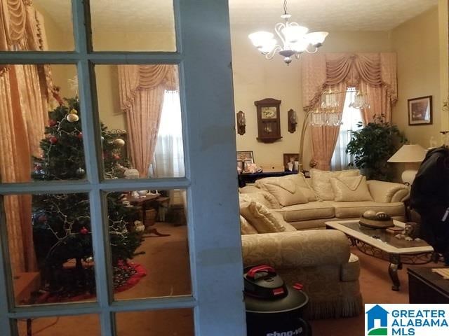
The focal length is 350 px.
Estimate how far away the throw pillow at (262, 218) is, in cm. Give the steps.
Endpoints: (243, 200), (275, 232)
Actual size ≈ 35.6 cm
Size in pixels = √((275 - 243)² + (232 - 200)²) = 45 px
Distance = focal length · actual size / size in pixels = 350 · 35.6 / 45 = 276.9 cm
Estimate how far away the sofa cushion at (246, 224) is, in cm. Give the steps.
Endpoints: (240, 215), (257, 233)
Actual size ≈ 19.0 cm
Size in pixels = √((257 - 240)² + (233 - 215)²) = 25 px
Distance = focal length · actual size / size in pixels = 350 · 19.0 / 25 = 266.0 cm
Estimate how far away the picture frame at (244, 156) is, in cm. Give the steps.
Endpoints: (236, 156), (253, 156)
Actual size ≈ 27.1 cm
Size in pixels = 253 - 236 = 17 px
Distance = focal length · actual size / size in pixels = 350 · 27.1 / 17 = 557.9 cm
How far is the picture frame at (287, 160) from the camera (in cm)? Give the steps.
Endpoints: (287, 153), (287, 170)
Actual size ≈ 27.9 cm
Size in pixels = 170 - 153 = 17 px
Distance = focal length · actual size / size in pixels = 350 · 27.9 / 17 = 574.4 cm
